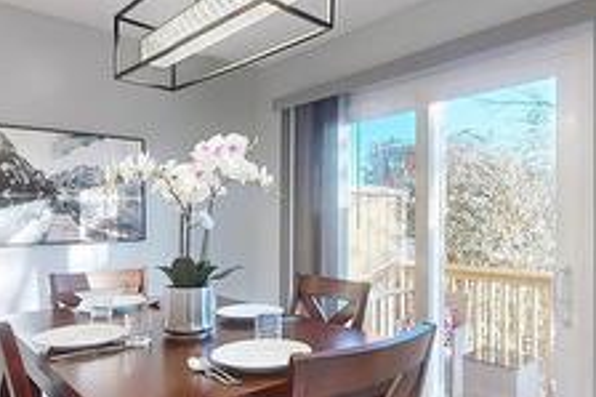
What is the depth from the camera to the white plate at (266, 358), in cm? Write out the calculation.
Edge pixels: (209, 352), (311, 352)
True size across the line of sight ≈ 27.4 cm
Apparent size = 311 − 209 = 102 px
Focal length ≈ 500 px
Depth = focal length × true size ÷ apparent size = 500 × 27.4 ÷ 102 = 134.3 cm
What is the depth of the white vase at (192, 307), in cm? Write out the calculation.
Edge pixels: (161, 310), (216, 310)
True size across the line of sight ≈ 17.6 cm
Apparent size = 216 − 161 = 55 px
Depth = focal length × true size ÷ apparent size = 500 × 17.6 ÷ 55 = 160.0 cm
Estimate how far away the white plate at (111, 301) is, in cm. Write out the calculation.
Edge pixels: (79, 300), (147, 302)
True size across the line of sight ≈ 26.4 cm
Apparent size = √((147 − 79)² + (302 − 300)²) = 68 px
Depth = focal length × true size ÷ apparent size = 500 × 26.4 ÷ 68 = 194.1 cm
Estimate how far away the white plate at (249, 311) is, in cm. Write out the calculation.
Edge pixels: (215, 315), (282, 309)
True size across the line of sight ≈ 25.6 cm
Apparent size = √((282 − 215)² + (315 − 309)²) = 67 px
Depth = focal length × true size ÷ apparent size = 500 × 25.6 ÷ 67 = 191.0 cm
